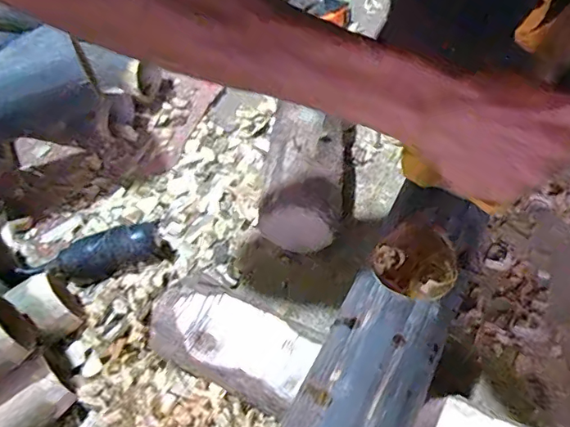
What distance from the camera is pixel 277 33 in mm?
268

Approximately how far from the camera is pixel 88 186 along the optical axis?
54.4 centimetres

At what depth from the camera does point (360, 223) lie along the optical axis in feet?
1.630

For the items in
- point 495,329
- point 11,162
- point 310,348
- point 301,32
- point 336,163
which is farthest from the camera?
point 11,162

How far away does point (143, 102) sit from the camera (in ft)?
1.916

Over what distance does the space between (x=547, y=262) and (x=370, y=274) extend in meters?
0.203

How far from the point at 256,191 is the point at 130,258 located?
136mm

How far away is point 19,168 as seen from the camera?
563 mm

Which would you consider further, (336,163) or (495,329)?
(336,163)

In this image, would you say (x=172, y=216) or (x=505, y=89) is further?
(x=172, y=216)

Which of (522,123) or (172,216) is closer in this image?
(522,123)

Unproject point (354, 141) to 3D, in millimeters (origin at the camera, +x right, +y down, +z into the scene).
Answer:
(73, -76, 547)

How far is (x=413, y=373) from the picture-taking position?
313mm

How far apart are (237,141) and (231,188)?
0.200 ft

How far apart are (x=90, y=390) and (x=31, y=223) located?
202mm

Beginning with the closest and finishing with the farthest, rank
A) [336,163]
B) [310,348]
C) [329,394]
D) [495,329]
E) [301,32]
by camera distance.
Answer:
1. [301,32]
2. [329,394]
3. [310,348]
4. [495,329]
5. [336,163]

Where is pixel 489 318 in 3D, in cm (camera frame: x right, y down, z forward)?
(17.3, 8.9, 43.4)

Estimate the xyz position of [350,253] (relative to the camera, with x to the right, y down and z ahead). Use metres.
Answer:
(0.061, 0.037, 0.478)

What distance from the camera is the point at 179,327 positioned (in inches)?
15.43

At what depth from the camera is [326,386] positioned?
30.5cm

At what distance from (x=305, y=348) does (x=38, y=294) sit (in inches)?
8.58

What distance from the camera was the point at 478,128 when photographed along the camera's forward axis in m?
0.287

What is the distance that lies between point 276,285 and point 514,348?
208 mm
